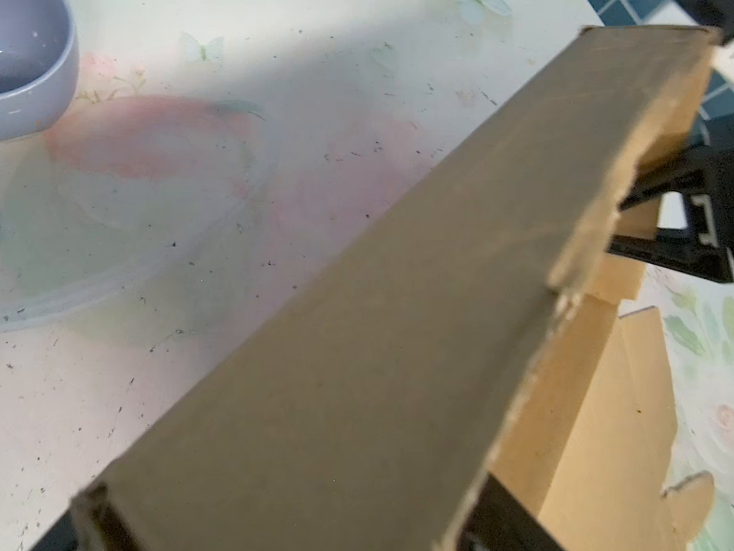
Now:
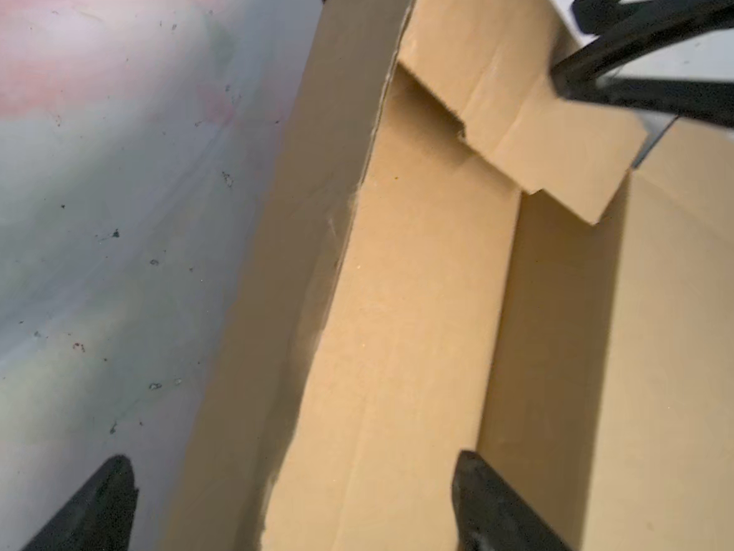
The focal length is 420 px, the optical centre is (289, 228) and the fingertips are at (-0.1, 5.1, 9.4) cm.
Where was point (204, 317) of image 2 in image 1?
[214, 299]
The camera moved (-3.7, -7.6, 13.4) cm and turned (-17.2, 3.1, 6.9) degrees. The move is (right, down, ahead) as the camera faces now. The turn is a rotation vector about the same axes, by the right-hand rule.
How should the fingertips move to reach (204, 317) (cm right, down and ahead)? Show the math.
Same point in image 1: (214, 299)
Lens distortion: small
With the camera's turn undone = (214, 299) rotated by (17.2, -3.1, -6.9) degrees = (192, 182)
Disparity in y = 182 − 317 = -135 px
Pixels from centre = 182 − 228 = -46 px
Depth = (focal length × move down − pixels from centre × move ahead) / disparity = (420 × (-7.6) − (-46) × 13.4) / (-135) = (-3192 − (-616.4)) / (-135) = -2575.6 / (-135) = 19.1 cm
Right of the camera ≈ -3.8 cm
Down from the camera ≈ 3.7 cm
Offset = (right, down, depth) − fingertips = (-3.8, 3.7, 19.1) − (-0.1, 5.1, 9.4) = (-3.7, -1.4, 9.7) cm
Between the fingers? no
